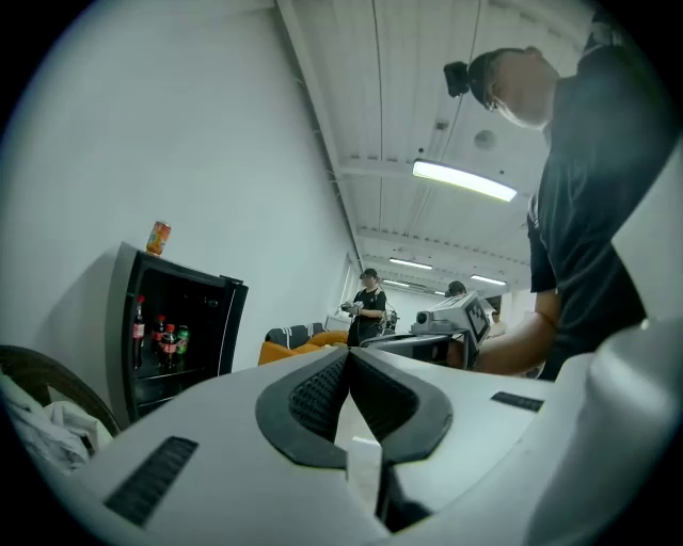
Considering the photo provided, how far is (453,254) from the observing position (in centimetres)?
302.9

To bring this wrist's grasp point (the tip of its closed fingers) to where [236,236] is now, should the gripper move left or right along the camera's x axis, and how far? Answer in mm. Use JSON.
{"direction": "left", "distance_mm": 713}

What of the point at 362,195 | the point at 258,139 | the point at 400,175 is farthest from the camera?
the point at 362,195

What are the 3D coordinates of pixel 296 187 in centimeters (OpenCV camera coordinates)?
(-45.8, -82.2, 142.3)

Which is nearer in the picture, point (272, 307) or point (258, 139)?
point (258, 139)

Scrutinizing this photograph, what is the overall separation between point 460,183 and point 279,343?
7.867 ft

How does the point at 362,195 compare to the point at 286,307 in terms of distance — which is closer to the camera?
the point at 286,307

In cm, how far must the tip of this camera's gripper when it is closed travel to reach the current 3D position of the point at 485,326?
20.8

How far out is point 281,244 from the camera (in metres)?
1.42

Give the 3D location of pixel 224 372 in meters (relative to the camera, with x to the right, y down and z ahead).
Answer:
(-0.480, 0.409, 0.501)

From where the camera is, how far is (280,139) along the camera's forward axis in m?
1.03

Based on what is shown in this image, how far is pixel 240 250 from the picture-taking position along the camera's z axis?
0.99m

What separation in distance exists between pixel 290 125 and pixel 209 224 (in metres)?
1.10

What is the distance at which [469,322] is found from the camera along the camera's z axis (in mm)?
171

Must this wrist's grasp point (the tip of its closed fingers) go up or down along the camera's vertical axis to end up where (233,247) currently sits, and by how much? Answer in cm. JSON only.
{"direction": "up", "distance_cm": 21.0}

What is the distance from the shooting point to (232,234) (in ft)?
2.95

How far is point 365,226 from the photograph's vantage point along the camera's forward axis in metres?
3.39

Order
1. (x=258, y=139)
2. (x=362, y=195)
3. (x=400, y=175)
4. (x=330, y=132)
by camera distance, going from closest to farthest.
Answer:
(x=258, y=139) < (x=330, y=132) < (x=400, y=175) < (x=362, y=195)

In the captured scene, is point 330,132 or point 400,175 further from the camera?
point 400,175

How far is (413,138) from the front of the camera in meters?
1.30

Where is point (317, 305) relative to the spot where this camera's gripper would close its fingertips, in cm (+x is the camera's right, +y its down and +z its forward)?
(-42.7, 49.3, 244.2)

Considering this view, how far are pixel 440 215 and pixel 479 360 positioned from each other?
2.77m

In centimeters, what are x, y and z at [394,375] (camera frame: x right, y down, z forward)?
(2.5, 5.2, 7.1)

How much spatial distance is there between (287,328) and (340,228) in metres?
2.03

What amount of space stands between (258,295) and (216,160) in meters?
1.02

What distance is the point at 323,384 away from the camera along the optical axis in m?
0.08

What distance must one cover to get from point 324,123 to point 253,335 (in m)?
2.08
